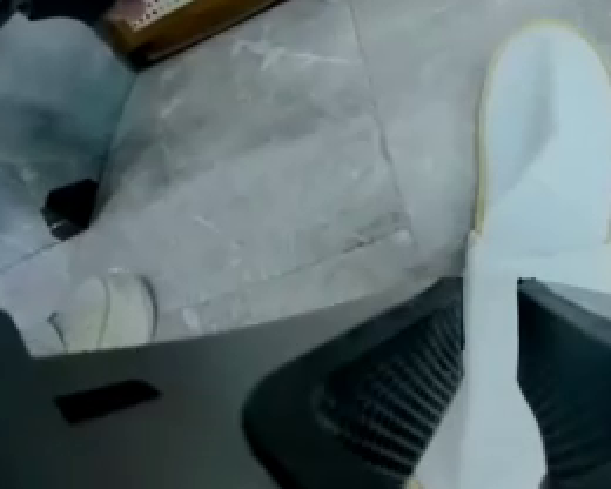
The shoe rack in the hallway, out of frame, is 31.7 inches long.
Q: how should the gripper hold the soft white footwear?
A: gently but firmly, without crushing it
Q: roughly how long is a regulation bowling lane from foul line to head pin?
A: It's 60 feet, or about 18.3 metres.
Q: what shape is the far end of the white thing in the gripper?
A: rounded, like a long oval
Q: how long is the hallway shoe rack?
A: 31.7 inches
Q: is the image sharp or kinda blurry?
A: fairly soft and blurry
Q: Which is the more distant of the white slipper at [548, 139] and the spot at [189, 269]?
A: the spot at [189, 269]
